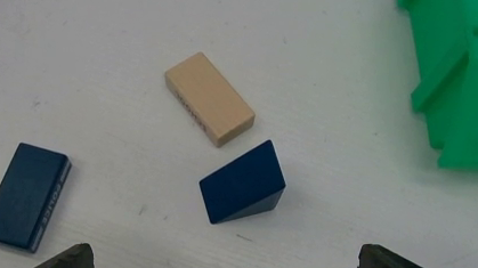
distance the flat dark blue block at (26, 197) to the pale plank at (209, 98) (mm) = 121
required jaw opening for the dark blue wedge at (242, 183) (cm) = 3.3
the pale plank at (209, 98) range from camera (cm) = 27.9
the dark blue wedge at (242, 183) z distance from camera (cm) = 25.1
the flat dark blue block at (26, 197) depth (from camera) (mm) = 249
